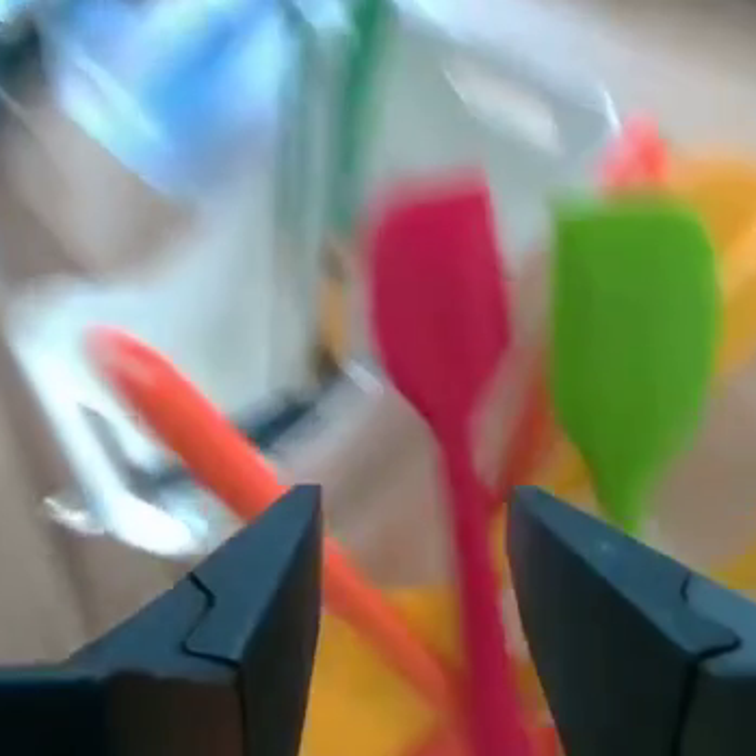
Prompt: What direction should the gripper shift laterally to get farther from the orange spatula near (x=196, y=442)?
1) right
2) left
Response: 1) right

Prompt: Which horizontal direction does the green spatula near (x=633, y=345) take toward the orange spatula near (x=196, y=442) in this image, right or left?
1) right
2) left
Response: 2) left

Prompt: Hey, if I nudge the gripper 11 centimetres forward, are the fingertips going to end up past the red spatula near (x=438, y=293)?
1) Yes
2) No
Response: 1) Yes

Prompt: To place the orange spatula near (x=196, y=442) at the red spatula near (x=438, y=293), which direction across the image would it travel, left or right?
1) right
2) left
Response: 1) right

